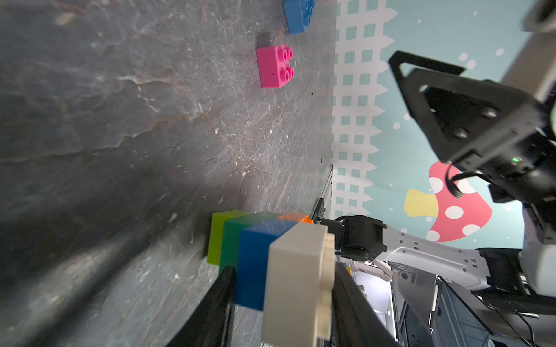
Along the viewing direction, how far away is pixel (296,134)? Pixel (296,134) sits about 30.2 centimeters away.
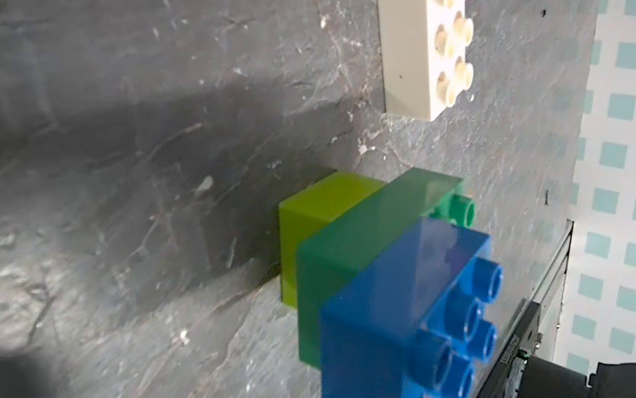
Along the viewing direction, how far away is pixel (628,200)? Pixel (628,200) sits about 62.3 centimeters away.
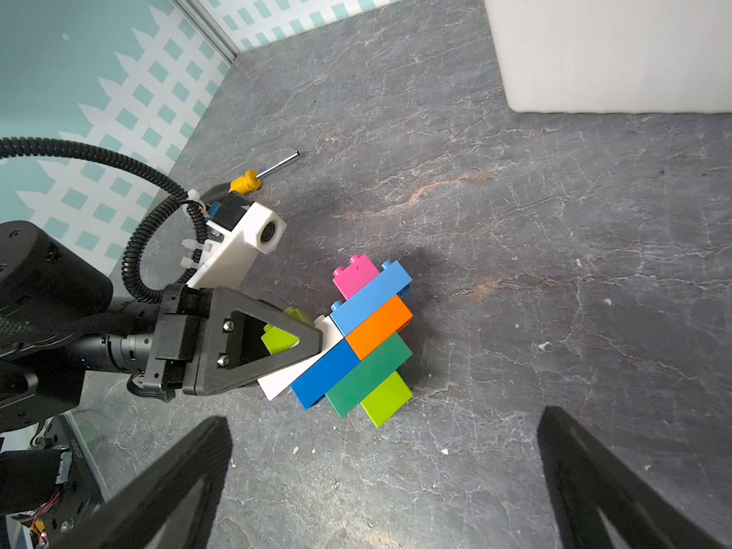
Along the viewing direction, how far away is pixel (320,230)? Pixel (320,230) sits about 35.6 centimeters away.
